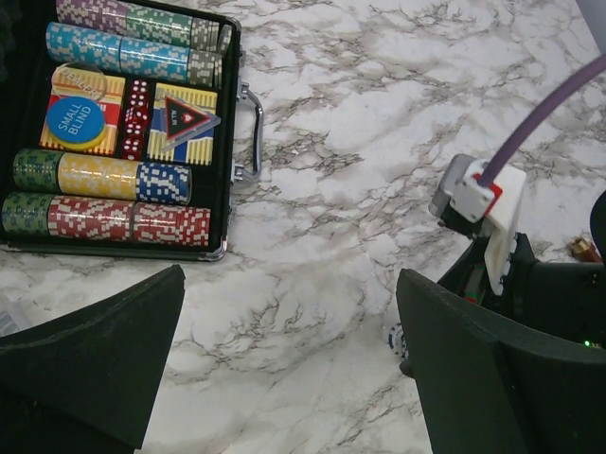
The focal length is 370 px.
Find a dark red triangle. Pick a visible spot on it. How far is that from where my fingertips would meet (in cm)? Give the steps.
Where the fingertips would meet: at (289, 278), depth: about 14.9 cm
Dark red triangle: at (184, 117), depth: about 39.5 cm
Ahead = object depth - fingertip depth = 39.5 - 14.9 = 24.6 cm
Right of the fingertips: about -12.3 cm
Down from the fingertips: about -14.0 cm
Distance = sqrt(ahead^2 + right^2 + down^2) = sqrt(24.6^2 + (-12.3)^2 + (-14.0)^2) = 30.9 cm
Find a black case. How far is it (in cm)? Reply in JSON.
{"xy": [26, 89], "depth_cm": 35.8}
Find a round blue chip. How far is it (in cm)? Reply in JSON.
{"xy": [74, 118], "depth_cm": 36.2}
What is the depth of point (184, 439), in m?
0.349
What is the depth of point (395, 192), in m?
0.485
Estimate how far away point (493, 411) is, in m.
0.073
